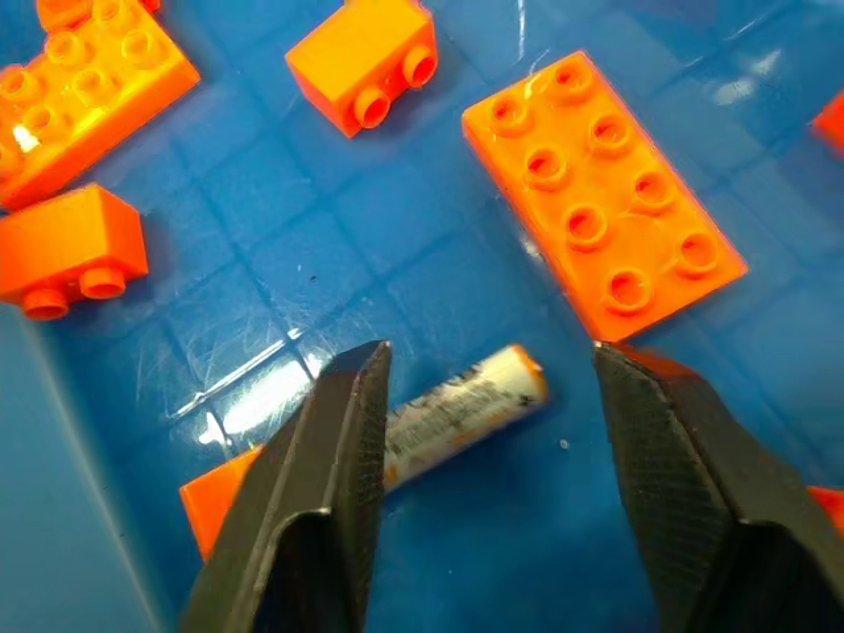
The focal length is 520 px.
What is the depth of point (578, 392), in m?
0.11
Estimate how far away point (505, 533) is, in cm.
10.8
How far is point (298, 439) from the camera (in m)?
0.07
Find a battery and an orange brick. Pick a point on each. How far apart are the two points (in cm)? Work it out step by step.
Battery: pixel (499, 389), depth ~ 10.6 cm
Orange brick: pixel (634, 249), depth ~ 10.9 cm
Offset across the image ~ 4.1 cm
Depth offset = 10.9 - 10.6 = 0.3 cm
Distance = sqrt(offset across the image**2 + depth offset**2) = sqrt(4.1**2 + 0.3**2) = 4.1 cm
